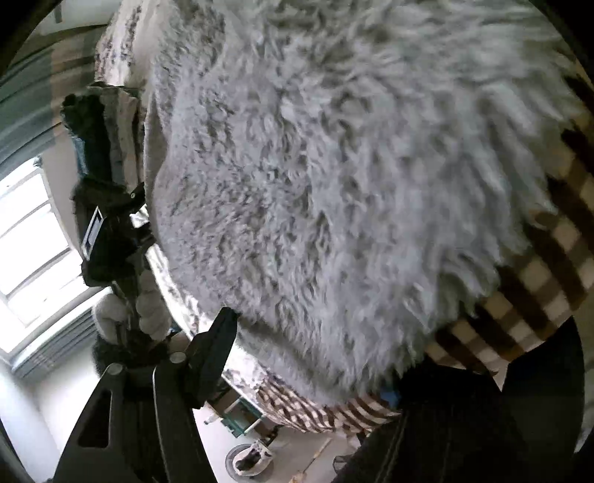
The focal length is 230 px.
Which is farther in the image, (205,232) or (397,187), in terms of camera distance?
(205,232)

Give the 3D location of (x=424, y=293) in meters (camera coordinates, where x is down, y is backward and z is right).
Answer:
(0.012, -0.064, 0.040)

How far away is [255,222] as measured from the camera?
0.319ft

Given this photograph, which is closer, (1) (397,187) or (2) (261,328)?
(1) (397,187)

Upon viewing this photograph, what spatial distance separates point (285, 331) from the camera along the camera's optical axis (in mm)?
108

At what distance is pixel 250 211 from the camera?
0.320 feet

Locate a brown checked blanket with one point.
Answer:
[549,290]

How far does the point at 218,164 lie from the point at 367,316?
9.7 centimetres

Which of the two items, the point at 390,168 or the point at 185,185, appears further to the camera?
the point at 185,185

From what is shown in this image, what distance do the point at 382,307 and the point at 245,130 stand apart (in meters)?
0.089

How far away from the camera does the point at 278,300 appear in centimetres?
10.3

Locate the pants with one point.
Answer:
(447, 428)

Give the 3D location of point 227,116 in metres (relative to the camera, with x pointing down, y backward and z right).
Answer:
(-0.065, -0.086, -0.033)

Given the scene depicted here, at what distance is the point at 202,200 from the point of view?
11.7 centimetres

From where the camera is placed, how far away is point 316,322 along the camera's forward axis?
94 millimetres

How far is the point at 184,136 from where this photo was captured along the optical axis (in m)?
0.109

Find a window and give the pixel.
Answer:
(26, 253)

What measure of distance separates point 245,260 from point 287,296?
28 mm

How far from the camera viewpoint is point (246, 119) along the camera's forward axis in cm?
8.1

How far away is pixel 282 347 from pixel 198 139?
0.401 feet
